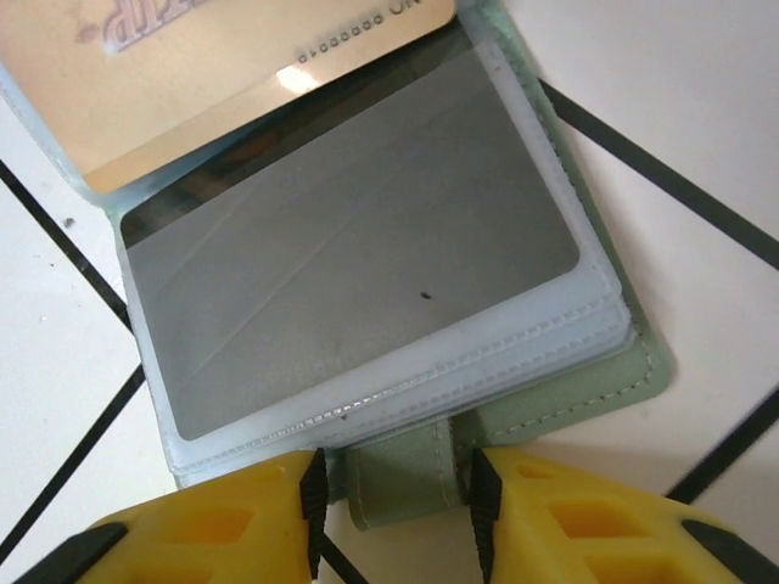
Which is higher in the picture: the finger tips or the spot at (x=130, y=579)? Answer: The finger tips.
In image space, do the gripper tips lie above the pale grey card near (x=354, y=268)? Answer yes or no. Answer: No.
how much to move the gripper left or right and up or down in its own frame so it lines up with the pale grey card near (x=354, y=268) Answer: 9 mm left, then 36 mm up.
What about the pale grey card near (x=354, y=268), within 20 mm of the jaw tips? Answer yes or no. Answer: No.
